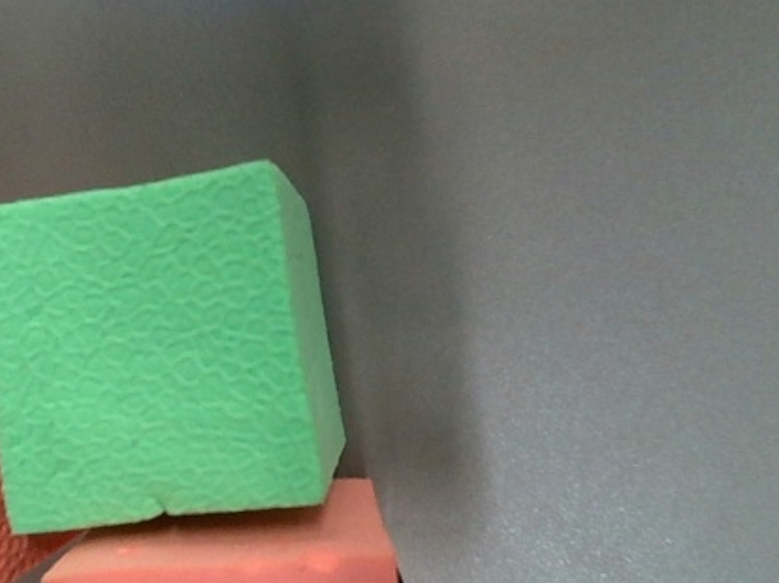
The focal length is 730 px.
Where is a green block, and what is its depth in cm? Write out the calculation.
Location: (151, 315)
Edge pixels: (128, 189), (182, 512)
Size in pixels = √((182 - 128)² + (512 - 189)²) = 327 px
Actual size ≈ 5.5 cm
Distance from the camera = focal length × actual size / size in pixels = 730 × 5.5 / 327 = 12.3 cm
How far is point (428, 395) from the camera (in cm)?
17.8
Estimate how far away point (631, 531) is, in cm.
17.2
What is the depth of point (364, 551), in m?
0.120
